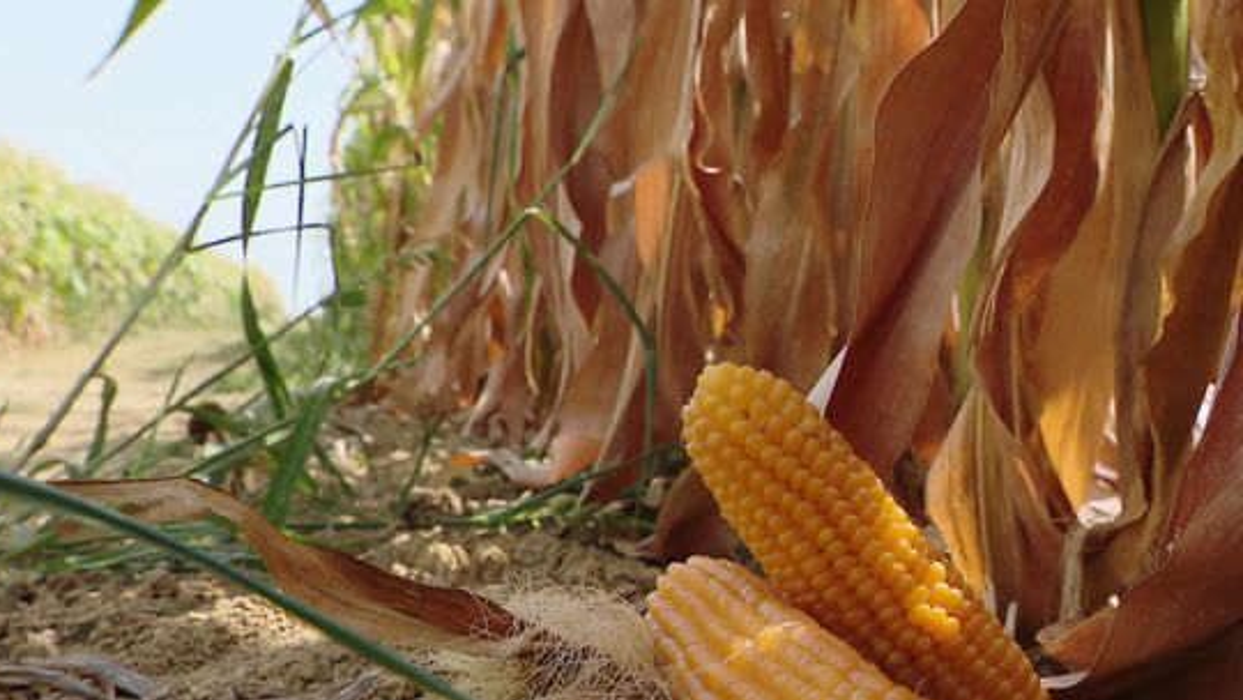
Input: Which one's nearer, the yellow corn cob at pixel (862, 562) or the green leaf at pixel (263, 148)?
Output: yellow corn cob
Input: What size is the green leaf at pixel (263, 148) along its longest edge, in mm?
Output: 83
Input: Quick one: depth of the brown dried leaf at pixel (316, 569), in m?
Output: 0.725
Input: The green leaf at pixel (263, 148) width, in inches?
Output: 0.4
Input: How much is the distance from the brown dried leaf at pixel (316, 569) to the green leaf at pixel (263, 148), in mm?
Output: 301
